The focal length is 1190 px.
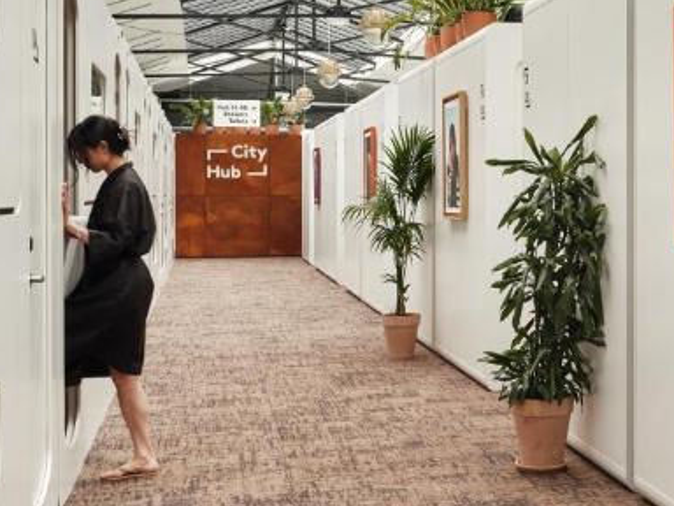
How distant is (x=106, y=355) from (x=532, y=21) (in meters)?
2.55

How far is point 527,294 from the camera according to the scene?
4.95 metres

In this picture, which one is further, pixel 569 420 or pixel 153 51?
pixel 153 51

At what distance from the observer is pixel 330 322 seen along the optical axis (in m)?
10.8

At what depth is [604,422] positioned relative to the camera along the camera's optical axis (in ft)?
16.0

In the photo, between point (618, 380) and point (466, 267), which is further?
point (466, 267)

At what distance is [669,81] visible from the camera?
4.14 meters

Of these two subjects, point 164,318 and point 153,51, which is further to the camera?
point 153,51

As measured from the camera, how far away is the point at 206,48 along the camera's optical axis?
22822 millimetres

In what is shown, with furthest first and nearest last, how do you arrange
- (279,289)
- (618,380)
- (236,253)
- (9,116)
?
(236,253) → (279,289) → (618,380) → (9,116)

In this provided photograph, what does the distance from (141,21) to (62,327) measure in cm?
1557

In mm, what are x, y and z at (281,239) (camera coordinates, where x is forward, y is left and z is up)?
(20877, 909, 220)

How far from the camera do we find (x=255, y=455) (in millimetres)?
5442

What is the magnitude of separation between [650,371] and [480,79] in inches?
124

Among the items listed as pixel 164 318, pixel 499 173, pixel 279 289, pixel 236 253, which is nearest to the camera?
pixel 499 173

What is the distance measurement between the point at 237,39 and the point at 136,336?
21.2m

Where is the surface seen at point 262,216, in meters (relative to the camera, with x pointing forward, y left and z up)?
(20.88, 1.23, 0.61)

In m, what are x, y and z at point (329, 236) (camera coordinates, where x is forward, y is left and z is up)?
(16.02, 0.08, 0.22)

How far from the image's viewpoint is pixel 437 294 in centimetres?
867

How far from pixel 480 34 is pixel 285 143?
45.5 feet

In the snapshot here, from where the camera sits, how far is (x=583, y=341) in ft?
16.4

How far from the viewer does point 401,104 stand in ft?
33.4

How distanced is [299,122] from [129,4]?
8312 mm
